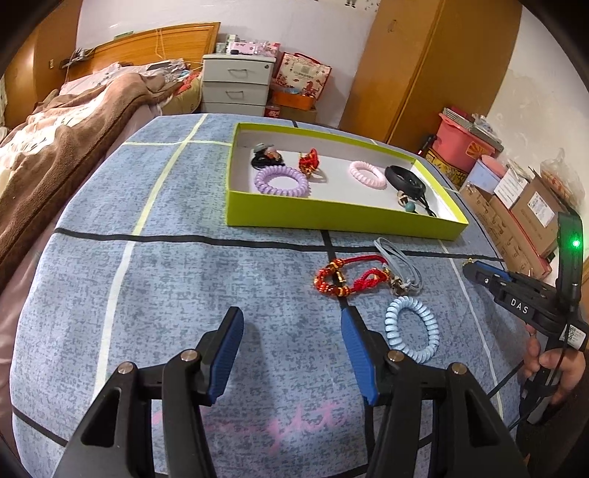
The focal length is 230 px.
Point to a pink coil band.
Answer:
(367, 175)

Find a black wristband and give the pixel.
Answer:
(405, 178)

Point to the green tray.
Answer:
(342, 217)

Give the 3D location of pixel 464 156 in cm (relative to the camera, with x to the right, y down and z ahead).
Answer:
(82.0, -45.9, 76.1)

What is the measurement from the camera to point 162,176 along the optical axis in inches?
7.57

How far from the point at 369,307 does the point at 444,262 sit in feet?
0.41

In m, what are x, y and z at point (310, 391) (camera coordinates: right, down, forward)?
(0.011, 0.076, 0.108)

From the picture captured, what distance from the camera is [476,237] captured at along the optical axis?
260 mm

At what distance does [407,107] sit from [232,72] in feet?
2.97

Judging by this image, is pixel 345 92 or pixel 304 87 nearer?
pixel 304 87

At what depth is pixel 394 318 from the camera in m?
0.14

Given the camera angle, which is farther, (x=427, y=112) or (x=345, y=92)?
(x=345, y=92)

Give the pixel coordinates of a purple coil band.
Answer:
(282,181)

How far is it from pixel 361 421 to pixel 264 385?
60 mm

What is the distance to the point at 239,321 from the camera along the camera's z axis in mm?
109

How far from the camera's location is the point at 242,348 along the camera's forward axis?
0.12 metres

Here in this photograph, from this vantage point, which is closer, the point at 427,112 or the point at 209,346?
the point at 209,346

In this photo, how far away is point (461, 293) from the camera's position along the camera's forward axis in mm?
183

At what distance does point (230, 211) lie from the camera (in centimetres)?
15.9

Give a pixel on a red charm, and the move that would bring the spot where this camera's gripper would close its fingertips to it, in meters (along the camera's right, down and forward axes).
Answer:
[308, 162], offset (0.019, -0.131, 0.097)

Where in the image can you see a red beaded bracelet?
(344, 281)

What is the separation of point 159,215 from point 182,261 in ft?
0.18

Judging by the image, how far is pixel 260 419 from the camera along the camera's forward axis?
3.64 inches
